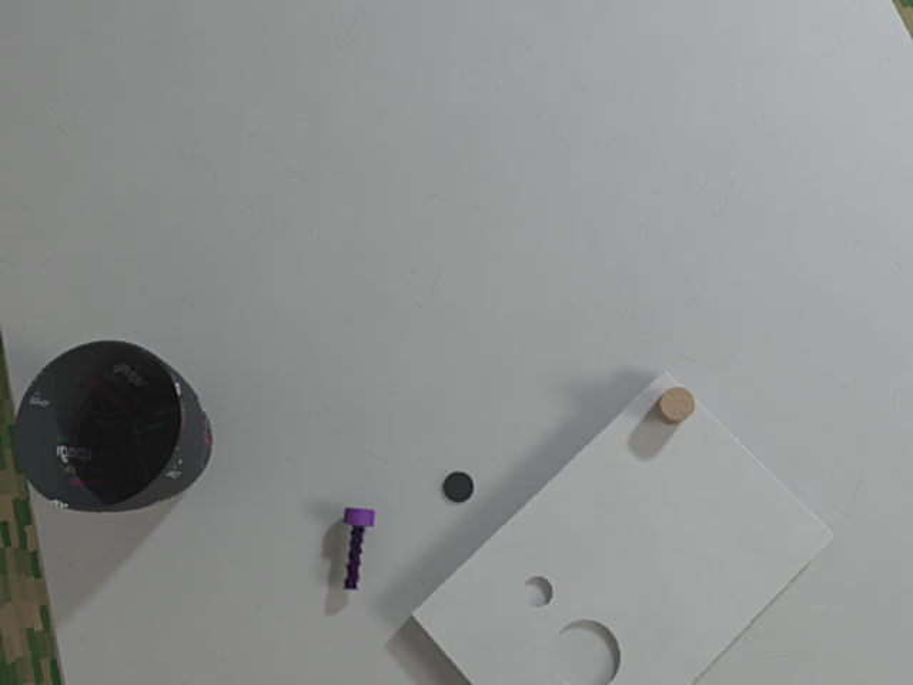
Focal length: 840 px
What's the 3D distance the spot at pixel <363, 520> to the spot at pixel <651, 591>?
roughly 176 millimetres

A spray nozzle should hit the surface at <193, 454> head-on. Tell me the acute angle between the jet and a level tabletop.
roughly 6°

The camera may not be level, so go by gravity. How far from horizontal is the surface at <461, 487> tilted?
roughly 0°

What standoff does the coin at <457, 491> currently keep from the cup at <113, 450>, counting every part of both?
roughly 145 millimetres

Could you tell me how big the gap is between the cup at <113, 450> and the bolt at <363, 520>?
roughly 89 millimetres

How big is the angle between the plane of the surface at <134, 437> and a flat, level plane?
roughly 1°

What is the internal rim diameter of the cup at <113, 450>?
roughly 89 millimetres

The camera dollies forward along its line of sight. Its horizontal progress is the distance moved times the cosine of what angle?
roughly 75°

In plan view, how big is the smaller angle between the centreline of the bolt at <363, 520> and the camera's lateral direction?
roughly 85°

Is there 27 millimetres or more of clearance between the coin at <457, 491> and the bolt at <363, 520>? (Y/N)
Y

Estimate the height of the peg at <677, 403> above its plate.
roughly 20 millimetres

